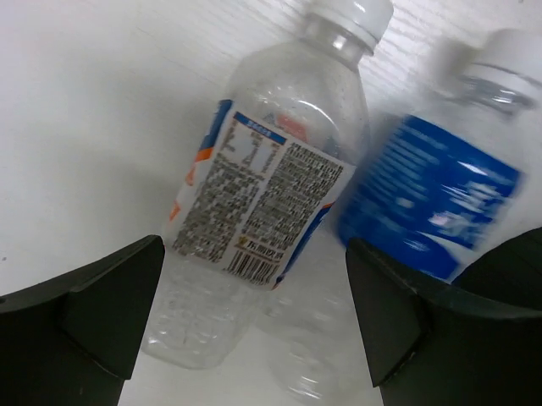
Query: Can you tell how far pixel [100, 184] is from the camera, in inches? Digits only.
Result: 7.9
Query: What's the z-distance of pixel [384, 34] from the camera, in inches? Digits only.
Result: 6.4
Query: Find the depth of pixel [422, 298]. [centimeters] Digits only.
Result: 8.0
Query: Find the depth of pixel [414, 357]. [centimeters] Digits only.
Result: 8.2
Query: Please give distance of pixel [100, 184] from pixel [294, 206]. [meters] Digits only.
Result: 0.128
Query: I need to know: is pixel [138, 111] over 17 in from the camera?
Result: No
